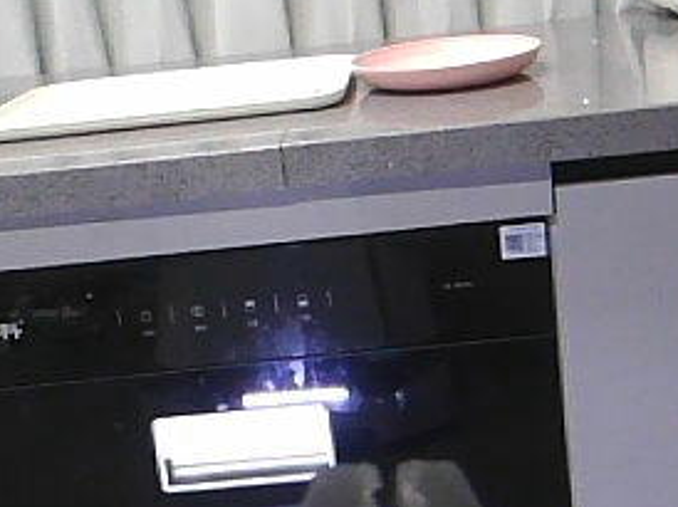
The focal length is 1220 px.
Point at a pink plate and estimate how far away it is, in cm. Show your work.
Position in the image: (454, 63)
Endpoints: (357, 72), (535, 54)
Apparent size = √((535 − 357)² + (72 − 54)²) = 179 px
True size ≈ 19.0 cm
Depth = focal length × true size / apparent size = 1220 × 19.0 / 179 = 129.5 cm
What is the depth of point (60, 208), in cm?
108.0
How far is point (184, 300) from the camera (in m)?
1.103
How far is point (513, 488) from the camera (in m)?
1.159
